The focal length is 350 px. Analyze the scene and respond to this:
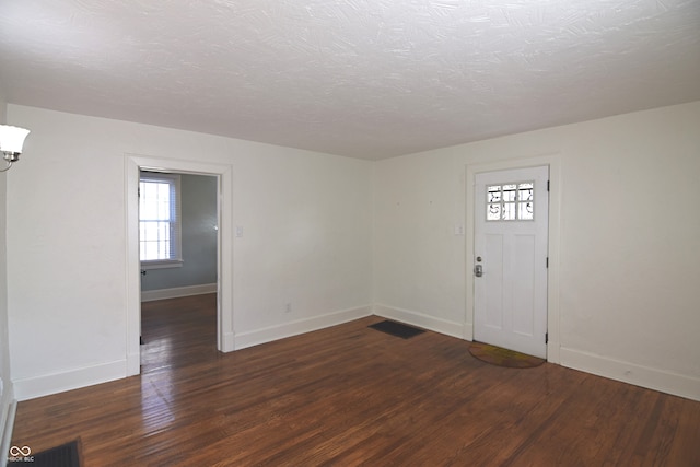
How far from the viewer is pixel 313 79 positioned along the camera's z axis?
7.75ft

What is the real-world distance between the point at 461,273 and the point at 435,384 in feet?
5.36

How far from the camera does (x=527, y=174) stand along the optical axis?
3838 mm

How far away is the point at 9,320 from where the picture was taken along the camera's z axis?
2865 mm

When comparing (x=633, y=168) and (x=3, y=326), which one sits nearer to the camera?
(x=3, y=326)

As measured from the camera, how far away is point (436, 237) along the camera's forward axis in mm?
4723

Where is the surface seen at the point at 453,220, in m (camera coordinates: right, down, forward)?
(1.32, -0.17, 4.52)

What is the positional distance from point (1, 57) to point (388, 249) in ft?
14.6

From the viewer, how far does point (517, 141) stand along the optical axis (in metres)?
3.90

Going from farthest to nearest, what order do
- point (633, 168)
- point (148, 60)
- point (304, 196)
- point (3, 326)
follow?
point (304, 196), point (633, 168), point (3, 326), point (148, 60)

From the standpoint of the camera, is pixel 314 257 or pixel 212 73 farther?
pixel 314 257

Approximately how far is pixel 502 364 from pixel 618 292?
4.15 ft

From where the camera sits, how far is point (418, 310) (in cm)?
499

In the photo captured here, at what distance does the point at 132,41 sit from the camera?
1.87 m

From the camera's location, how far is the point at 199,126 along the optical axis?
11.6ft

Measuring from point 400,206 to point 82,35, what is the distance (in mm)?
4030

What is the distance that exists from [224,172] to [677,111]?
428cm

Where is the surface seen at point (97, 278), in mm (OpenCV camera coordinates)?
(-2315, 412, 3258)

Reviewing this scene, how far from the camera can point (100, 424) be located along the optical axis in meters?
2.58

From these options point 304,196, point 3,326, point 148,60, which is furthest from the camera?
point 304,196

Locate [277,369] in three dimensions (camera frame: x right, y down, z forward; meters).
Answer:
(-0.73, 1.36, 3.57)

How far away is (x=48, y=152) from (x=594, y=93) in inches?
174

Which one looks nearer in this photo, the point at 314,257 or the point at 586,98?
the point at 586,98
